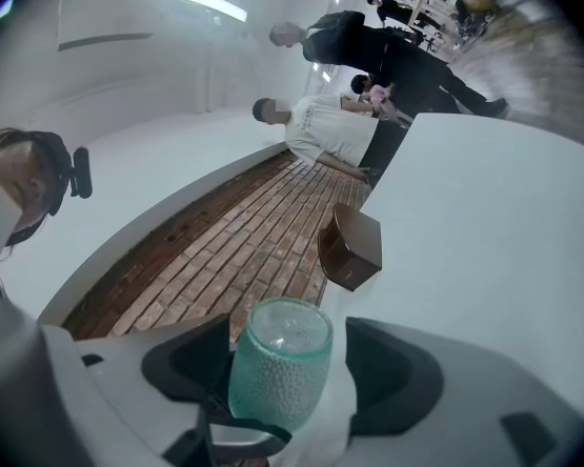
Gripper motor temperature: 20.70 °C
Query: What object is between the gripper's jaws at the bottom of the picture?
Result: A textured, translucent cup.
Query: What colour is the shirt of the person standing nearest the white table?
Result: The shirt is white.
Query: Check which of the cup at x=276, y=379 and the spot at pixel x=367, y=232 is farther from the camera.
Result: The spot at pixel x=367, y=232.
Query: What's the z-distance of the spot at pixel x=327, y=113 from the camera, in centimeters?
Result: 88.7 centimetres.
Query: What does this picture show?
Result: A robot gripper holds a translucent cup beside a white table, with a brick-patterned floor and several people in the background.
Query: What's the z-distance of the spot at pixel x=356, y=259 from the camera, in centimeters?
Result: 27.0 centimetres.
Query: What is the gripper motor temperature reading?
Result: 20.70 °C
